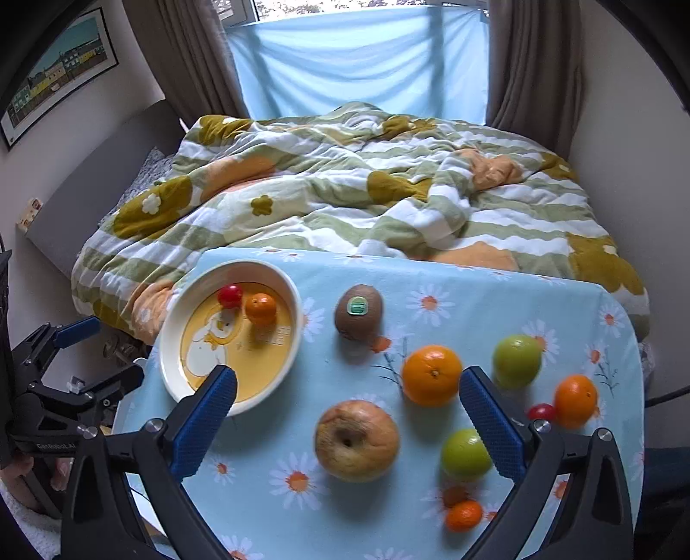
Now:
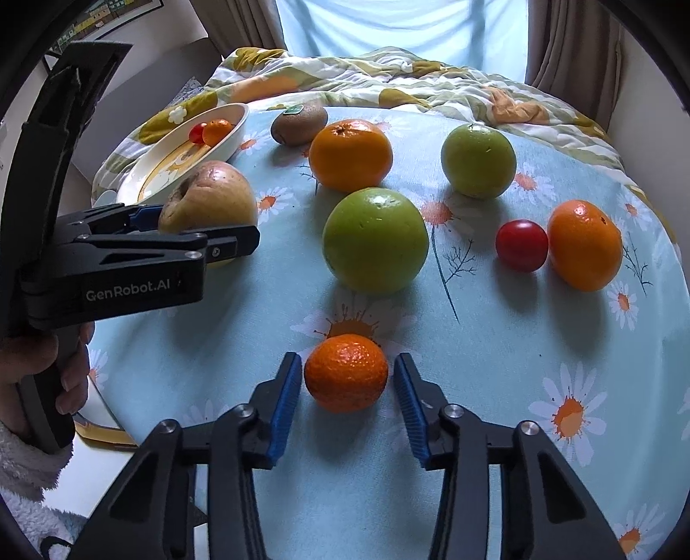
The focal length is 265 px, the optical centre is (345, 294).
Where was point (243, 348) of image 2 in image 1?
[393, 517]
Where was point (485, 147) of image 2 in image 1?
[527, 366]
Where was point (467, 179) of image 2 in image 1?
[511, 381]
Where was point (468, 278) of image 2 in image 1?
hidden
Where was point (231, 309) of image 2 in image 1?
[374, 498]
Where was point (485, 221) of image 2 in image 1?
[517, 398]
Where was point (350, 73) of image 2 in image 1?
[325, 147]
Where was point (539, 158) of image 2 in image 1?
[547, 306]
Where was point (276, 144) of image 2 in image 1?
[336, 330]
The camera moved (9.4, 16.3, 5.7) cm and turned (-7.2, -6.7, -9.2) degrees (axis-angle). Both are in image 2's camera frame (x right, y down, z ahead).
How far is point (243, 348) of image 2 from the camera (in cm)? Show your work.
In image 1: (393, 517)
Lens distortion: too large to triangulate
Depth ~ 14.5 cm
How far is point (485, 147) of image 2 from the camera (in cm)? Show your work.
In image 1: (527, 366)
Lens distortion: too large to triangulate
Depth ~ 12.9 cm
